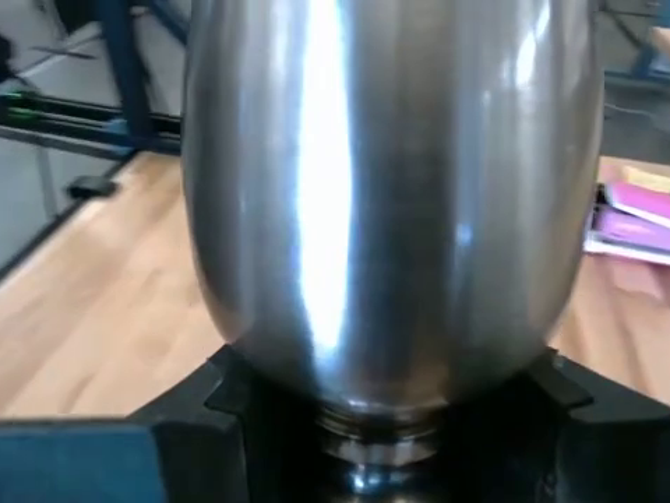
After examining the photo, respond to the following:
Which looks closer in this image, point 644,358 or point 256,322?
point 256,322

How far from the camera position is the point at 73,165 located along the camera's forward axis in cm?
58.8

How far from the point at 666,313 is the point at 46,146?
30.38 inches

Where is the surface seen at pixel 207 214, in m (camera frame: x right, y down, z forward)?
(-0.018, -0.005, 0.065)

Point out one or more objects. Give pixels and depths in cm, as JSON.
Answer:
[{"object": "metal socket stand", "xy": [388, 196], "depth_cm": 5.5}]

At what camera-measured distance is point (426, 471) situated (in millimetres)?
77

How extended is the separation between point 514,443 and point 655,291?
0.493 meters

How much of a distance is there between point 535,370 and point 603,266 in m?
0.490

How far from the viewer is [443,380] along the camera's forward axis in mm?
64

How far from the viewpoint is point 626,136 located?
2.246 m

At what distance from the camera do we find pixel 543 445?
0.208 feet

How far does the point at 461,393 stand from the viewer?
6.7 cm

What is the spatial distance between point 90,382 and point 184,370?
74 millimetres

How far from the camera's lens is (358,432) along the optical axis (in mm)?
73

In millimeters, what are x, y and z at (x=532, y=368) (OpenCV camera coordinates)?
(30, 18, 70)

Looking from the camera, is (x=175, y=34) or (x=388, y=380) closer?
(x=388, y=380)

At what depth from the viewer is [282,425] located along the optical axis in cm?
8.1

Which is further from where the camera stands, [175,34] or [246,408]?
[175,34]
